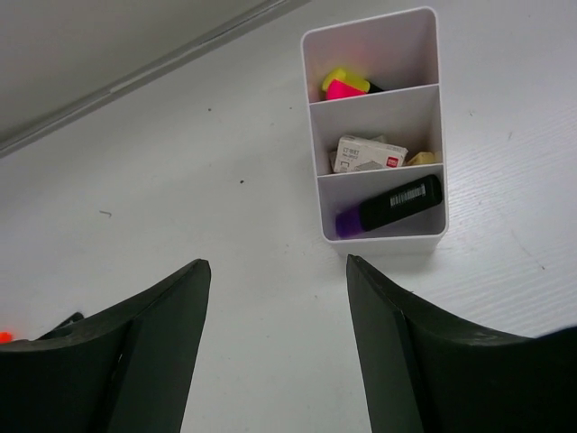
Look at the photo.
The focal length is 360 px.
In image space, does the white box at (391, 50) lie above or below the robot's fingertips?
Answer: above
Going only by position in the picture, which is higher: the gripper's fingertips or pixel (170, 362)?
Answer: the gripper's fingertips
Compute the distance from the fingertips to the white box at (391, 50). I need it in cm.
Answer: 21.2
